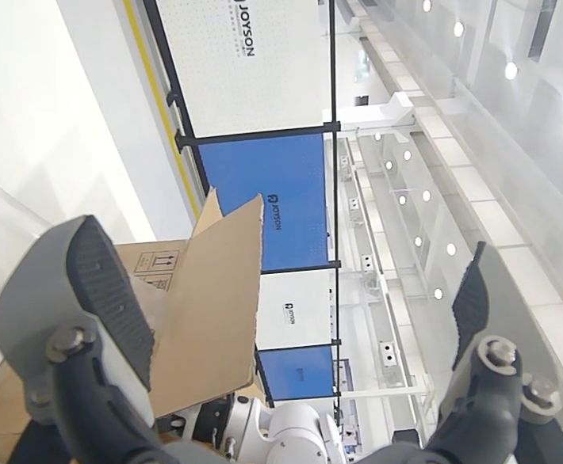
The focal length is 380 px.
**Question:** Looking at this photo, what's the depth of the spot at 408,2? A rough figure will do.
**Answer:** around 7.4 m

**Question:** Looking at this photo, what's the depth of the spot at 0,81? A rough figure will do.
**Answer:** around 0.4 m

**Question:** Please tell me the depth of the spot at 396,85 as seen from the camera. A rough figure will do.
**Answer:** around 7.2 m

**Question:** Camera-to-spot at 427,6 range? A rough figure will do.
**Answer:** around 6.8 m

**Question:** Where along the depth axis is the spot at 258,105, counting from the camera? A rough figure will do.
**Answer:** around 2.7 m

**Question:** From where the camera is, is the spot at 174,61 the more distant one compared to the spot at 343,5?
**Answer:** no

